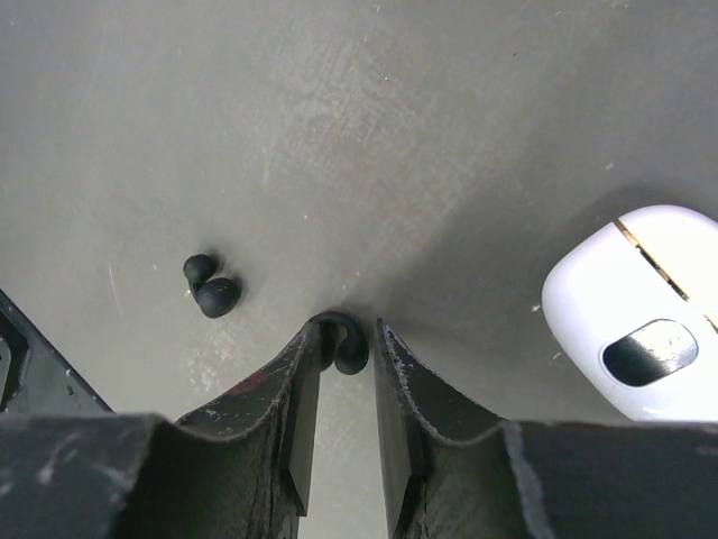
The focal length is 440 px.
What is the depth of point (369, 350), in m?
0.159
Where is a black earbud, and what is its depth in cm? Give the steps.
Position in the image: (218, 294)
Endpoints: (186, 260), (231, 309)
Span in pixels = √((231 - 186)² + (309 - 260)²) = 67 px
Actual span ≈ 2.6 cm
Distance = focal length · actual span / span in pixels = 440 · 2.6 / 67 = 17.1 cm
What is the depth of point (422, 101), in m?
0.131
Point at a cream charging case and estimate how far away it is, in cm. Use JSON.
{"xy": [629, 300], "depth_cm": 9.9}
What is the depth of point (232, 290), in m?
0.174
